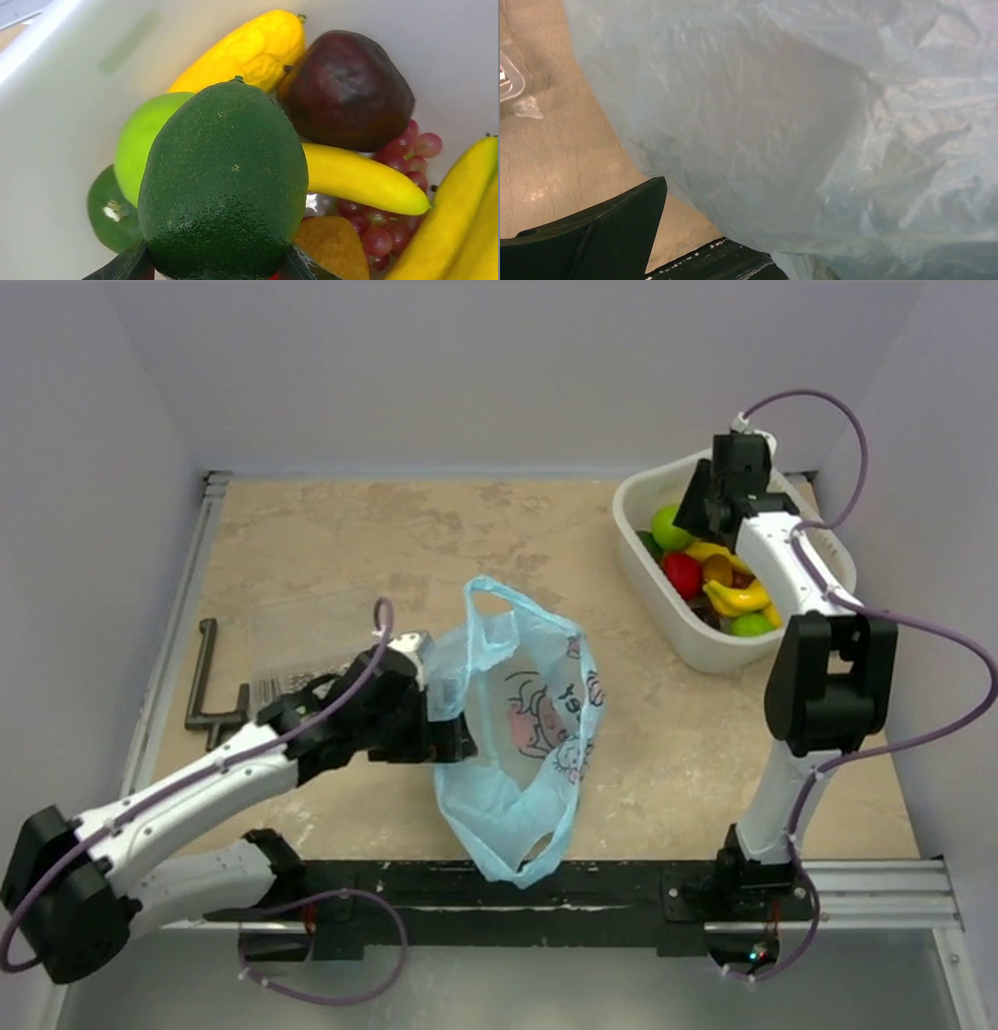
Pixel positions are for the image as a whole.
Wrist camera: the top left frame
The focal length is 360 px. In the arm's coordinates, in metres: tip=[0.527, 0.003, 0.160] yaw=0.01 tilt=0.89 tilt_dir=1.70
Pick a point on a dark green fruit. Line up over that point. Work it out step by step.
Dark green fruit: at (223, 190)
Spot straight below the gripper: (218, 249)
Error right in the picture ≈ 0.007 m
Error up in the picture ≈ 0.023 m
Picture right, in the arm's axes = (cos(yaw), sin(yaw)) = (cos(0.01), sin(0.01)) = (1.000, 0.010)
Picture up, in the arm's axes = (-sin(yaw), cos(yaw)) = (-0.010, 1.000)
Move = error right * picture right + error up * picture up = 0.007 * (1.000, 0.010) + 0.023 * (-0.010, 1.000) = (0.007, 0.023) m
Goal = tip + move = (0.527, 0.003) + (0.007, 0.023) = (0.534, 0.026) m
Length of the move = sqrt(0.007^2 + 0.023^2) = 0.024 m
Lined up before moving (within 0.02 m)? 0.024 >= 0.02, so no
